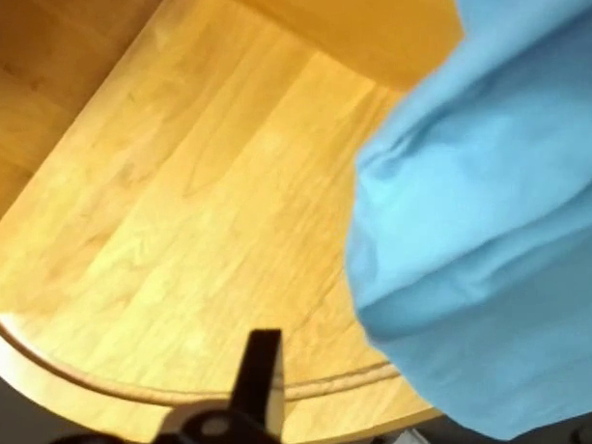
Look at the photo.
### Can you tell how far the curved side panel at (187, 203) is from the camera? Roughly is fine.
41 centimetres

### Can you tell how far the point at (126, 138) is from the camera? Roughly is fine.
46 centimetres

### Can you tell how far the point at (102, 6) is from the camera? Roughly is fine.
48 centimetres

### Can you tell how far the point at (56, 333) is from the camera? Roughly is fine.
43 centimetres

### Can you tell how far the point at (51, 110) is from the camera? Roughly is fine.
49 centimetres

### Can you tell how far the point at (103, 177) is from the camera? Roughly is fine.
46 centimetres

